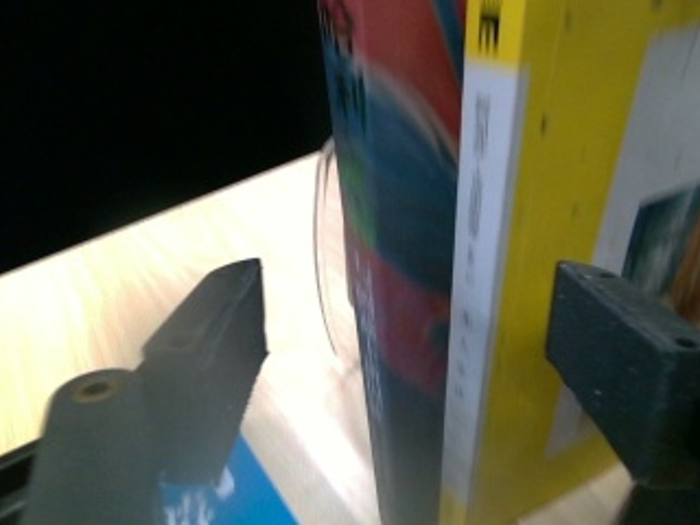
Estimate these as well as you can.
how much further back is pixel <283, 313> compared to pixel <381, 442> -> About 16.8 cm.
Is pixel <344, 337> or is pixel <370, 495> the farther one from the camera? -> Pixel <344, 337>.
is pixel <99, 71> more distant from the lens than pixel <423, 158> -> Yes.
